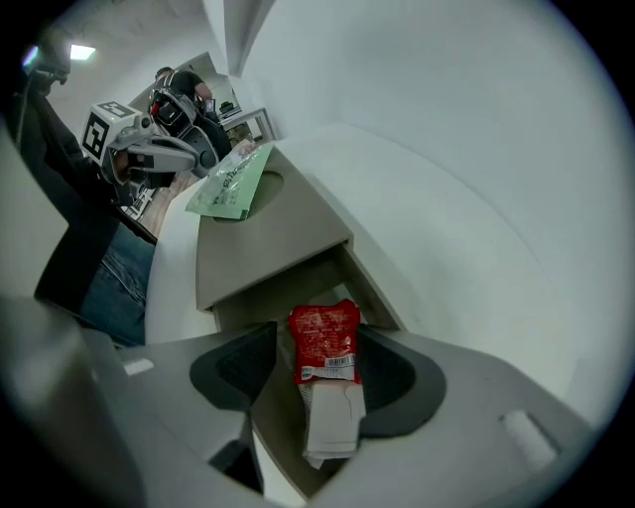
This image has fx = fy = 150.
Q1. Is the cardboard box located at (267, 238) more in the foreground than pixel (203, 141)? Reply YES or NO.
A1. YES

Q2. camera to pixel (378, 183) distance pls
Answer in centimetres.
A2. 21.1 cm

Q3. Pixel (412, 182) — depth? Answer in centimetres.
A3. 20.1 cm

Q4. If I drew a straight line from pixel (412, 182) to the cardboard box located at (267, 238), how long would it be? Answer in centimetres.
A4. 23.6 cm

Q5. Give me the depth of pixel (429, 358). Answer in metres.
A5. 0.041 m

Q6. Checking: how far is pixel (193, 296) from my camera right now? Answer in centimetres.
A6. 17.8 cm

